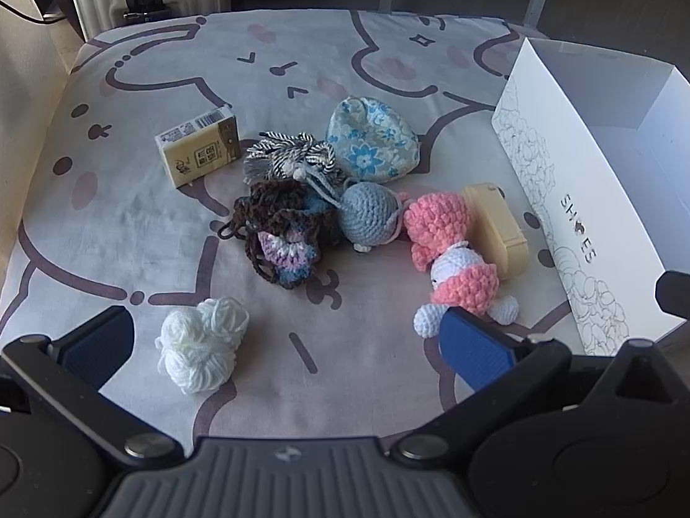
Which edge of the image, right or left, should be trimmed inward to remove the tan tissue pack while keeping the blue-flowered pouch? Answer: left
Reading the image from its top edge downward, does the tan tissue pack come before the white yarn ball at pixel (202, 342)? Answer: yes
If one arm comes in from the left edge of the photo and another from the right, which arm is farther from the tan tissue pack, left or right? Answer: right
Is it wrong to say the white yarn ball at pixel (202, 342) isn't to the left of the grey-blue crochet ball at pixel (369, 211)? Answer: yes
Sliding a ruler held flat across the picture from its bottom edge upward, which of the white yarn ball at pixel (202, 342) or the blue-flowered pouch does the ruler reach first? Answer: the white yarn ball
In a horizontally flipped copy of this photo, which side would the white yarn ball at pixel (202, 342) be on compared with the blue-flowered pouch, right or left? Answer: right
